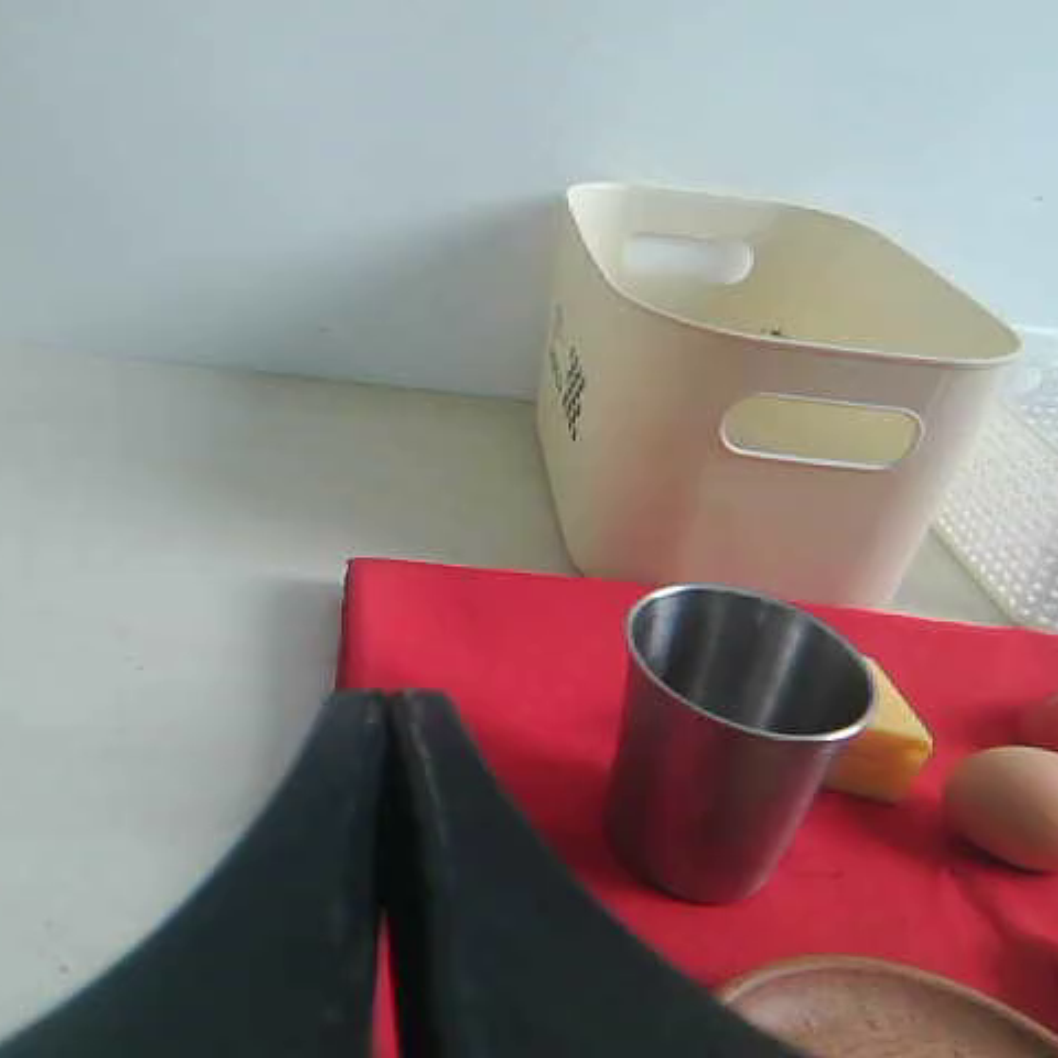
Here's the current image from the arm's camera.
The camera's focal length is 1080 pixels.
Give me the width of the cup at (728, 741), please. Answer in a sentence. To grasp the cup at (728, 741), the gripper must open about 6.3 cm.
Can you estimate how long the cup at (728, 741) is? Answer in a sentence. In real life, the cup at (728, 741) is about 9.7 cm long.
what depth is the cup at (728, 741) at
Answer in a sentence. The cup at (728, 741) appears at a camera distance of 31.2 cm.
